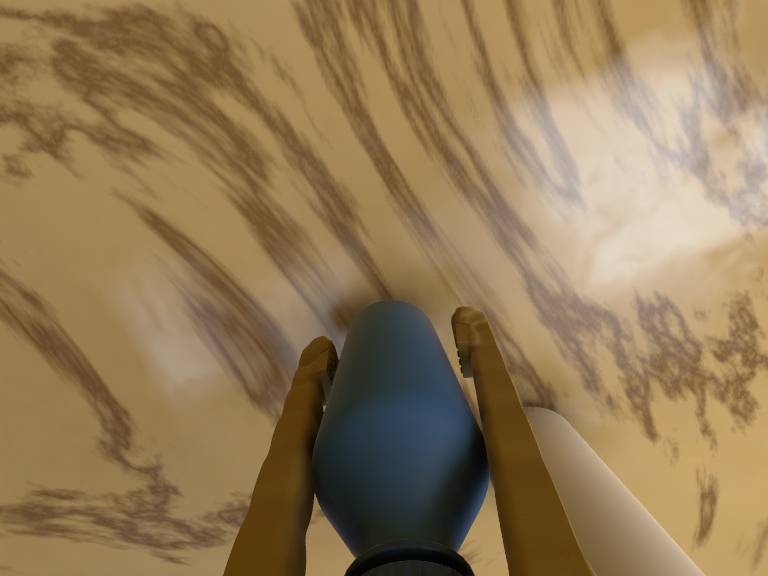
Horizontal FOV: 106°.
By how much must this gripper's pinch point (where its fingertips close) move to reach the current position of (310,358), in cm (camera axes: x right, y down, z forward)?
(-4.5, 0.5, -1.6)

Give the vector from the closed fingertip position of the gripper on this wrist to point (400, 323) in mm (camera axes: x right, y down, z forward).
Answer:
(1, -16, -38)

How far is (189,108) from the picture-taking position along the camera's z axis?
0.566 ft

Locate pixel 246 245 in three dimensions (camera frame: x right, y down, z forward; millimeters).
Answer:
(-90, -28, 191)

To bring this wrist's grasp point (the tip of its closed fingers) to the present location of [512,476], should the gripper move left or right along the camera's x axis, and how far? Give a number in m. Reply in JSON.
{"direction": "right", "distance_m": 0.022}

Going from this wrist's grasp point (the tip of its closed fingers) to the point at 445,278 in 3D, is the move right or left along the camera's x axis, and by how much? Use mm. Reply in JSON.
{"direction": "right", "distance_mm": 35}

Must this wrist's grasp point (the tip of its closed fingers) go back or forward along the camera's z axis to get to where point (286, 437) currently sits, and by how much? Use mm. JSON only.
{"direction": "back", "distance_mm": 75}

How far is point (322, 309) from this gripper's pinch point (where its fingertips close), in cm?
6.0

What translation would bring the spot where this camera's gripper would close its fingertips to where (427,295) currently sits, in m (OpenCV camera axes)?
(0.023, -0.027, 0.028)

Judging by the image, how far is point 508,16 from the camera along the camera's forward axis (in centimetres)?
16.1

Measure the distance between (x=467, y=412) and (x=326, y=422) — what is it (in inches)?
1.64

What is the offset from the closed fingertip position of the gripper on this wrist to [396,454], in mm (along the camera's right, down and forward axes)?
(-3, 9, -99)

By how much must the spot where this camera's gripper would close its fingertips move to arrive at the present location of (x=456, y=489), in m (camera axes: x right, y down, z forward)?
(0.011, 0.017, -0.100)

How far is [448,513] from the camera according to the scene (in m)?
0.067

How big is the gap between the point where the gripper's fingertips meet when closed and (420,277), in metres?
0.050

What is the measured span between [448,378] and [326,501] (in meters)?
0.050

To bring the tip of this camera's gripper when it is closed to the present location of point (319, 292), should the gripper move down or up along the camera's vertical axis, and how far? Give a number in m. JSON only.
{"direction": "up", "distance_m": 0.029}

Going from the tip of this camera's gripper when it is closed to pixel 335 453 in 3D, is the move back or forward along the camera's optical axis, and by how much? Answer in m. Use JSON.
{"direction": "back", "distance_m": 0.093}

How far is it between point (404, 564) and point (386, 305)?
113 millimetres

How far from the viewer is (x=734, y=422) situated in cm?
21.9
